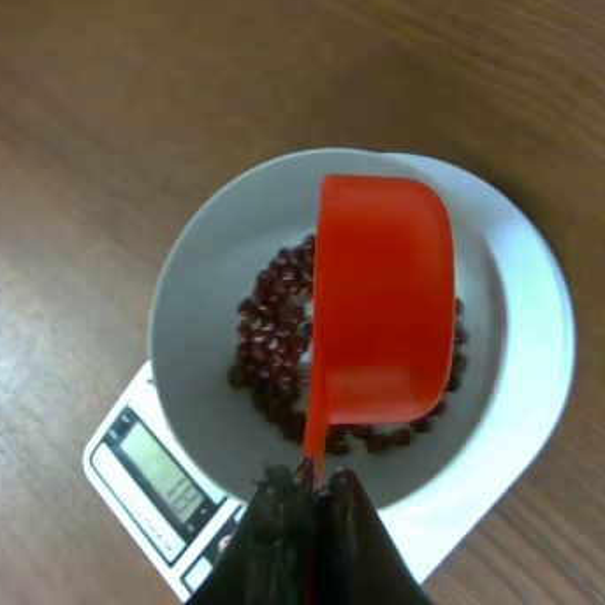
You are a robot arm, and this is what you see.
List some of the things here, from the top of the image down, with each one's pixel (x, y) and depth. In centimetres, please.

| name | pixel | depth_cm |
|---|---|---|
| white bowl | [215, 262] | 21.6 |
| dark red bean | [292, 315] | 22.7 |
| white digital kitchen scale | [178, 516] | 25.7 |

